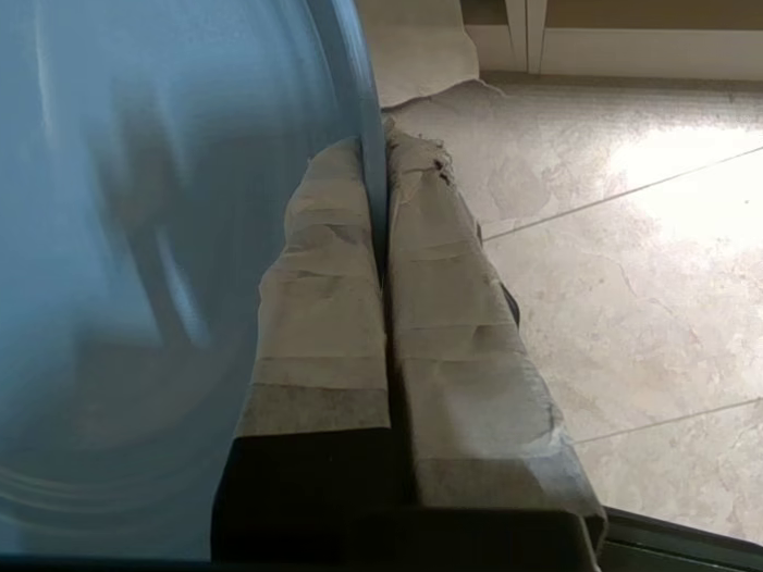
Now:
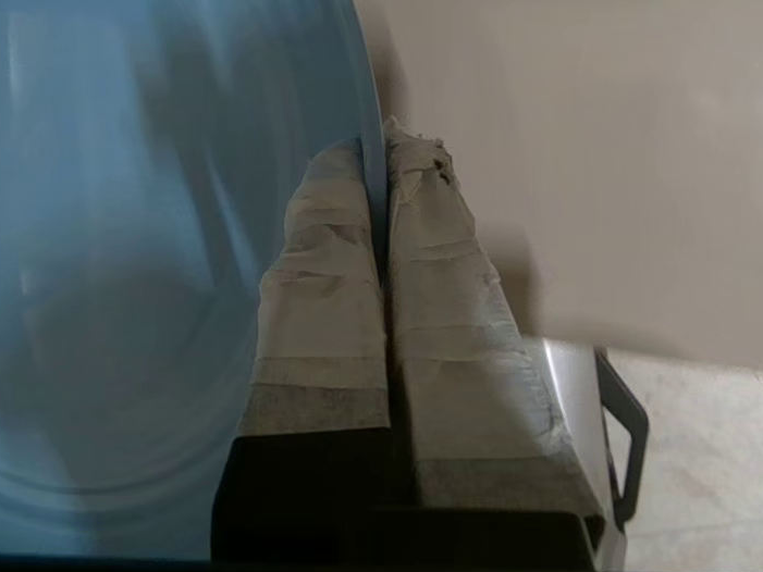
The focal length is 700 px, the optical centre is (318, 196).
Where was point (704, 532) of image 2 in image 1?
[587, 445]
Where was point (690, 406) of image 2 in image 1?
[569, 318]
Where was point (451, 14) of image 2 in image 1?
out of view
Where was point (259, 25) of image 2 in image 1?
out of view
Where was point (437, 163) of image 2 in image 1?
on the gripper
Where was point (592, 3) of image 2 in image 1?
out of view
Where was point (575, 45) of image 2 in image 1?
out of view
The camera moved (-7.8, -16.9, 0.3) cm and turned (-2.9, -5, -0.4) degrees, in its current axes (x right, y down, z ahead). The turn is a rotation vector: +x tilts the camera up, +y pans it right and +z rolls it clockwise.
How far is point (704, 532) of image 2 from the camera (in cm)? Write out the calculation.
Match in image 1: (587, 445)
Lens distortion: small
With the camera's turn undone = (587, 445) rotated by (2.9, 5, 0.4) degrees = (653, 416)
Disparity in y = 416 - 532 = -116 px
Pixels from centre = 416 - 196 = 220 px
Depth = (focal length * move down - pixels from centre * move ahead) / disparity = (700 * (-16.9) - 220 * 0.3) / (-116) = (-11830 - 66) / (-116) = -11896 / (-116) = 102.6 cm
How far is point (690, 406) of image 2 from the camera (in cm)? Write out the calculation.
Match in image 1: (569, 318)
Lens distortion: small
With the camera's turn undone = (569, 318) rotated by (2.9, 5, 0.4) degrees = (637, 287)
Disparity in y = 287 - 406 = -119 px
Pixels from centre = 287 - 196 = 91 px
Depth = (focal length * move down - pixels from centre * move ahead) / disparity = (700 * (-16.9) - 91 * 0.3) / (-119) = (-11830 - 27.3) / (-119) = -11857.3 / (-119) = 99.6 cm
